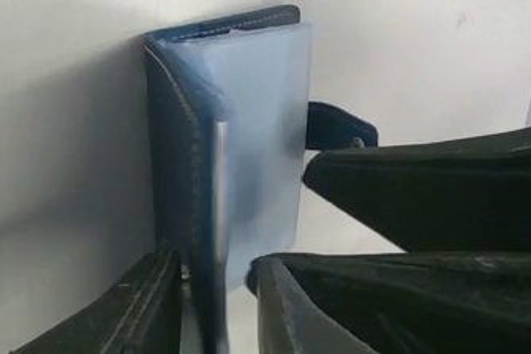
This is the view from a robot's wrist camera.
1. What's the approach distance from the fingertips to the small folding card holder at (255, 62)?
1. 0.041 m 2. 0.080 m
2
